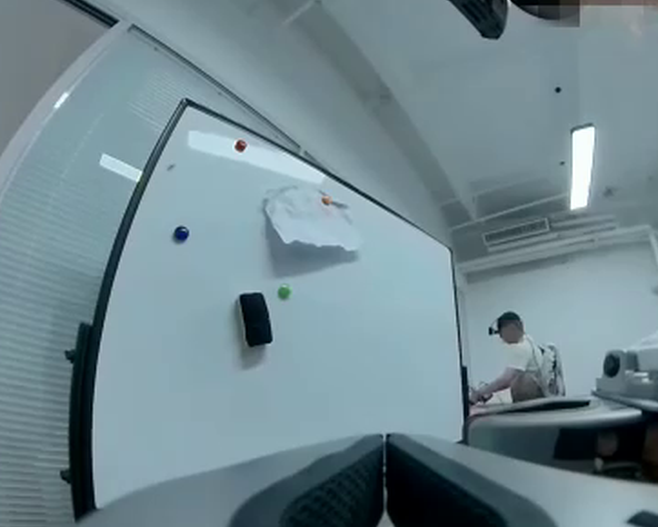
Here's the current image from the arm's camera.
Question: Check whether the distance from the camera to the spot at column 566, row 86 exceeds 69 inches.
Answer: yep

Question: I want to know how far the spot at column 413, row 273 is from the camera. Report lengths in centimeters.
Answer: about 103.0 centimeters

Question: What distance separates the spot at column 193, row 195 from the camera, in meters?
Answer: about 0.609 meters

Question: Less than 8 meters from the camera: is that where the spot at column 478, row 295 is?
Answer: yep

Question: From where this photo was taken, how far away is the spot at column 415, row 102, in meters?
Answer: about 3.086 meters

